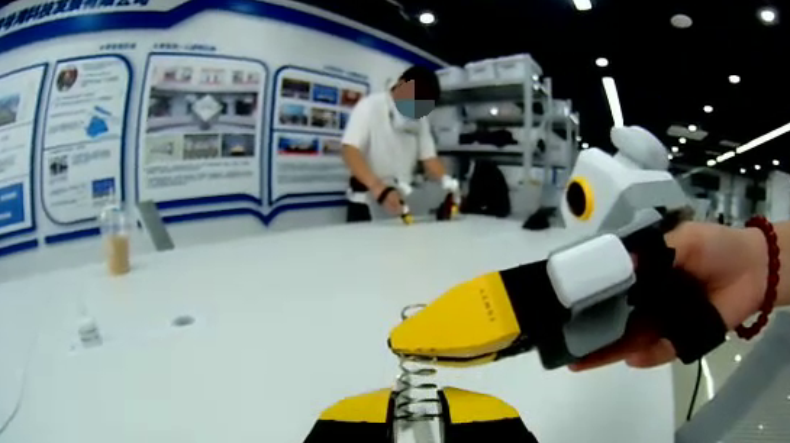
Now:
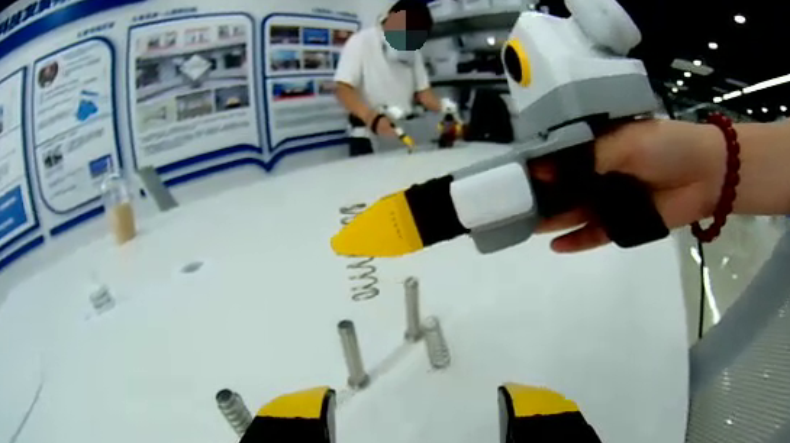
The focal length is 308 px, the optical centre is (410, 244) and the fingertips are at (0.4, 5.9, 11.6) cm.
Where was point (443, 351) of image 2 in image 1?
[430, 442]
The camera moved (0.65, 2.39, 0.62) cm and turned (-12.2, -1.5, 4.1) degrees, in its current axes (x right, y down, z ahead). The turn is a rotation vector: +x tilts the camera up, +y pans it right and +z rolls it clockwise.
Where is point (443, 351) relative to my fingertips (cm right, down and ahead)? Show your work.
Same point in image 1: (430, 442)
Lens distortion: too large to triangulate
Depth by eye ≈ 23.7 cm
Right of the camera ≈ 2.6 cm
Down from the camera ≈ 8.6 cm
From the fingertips = (right, down, depth) - fingertips = (2.6, 8.6, 23.7) - (0.4, 5.9, 11.6) = (2.2, 2.7, 12.1) cm
Between the fingers? no
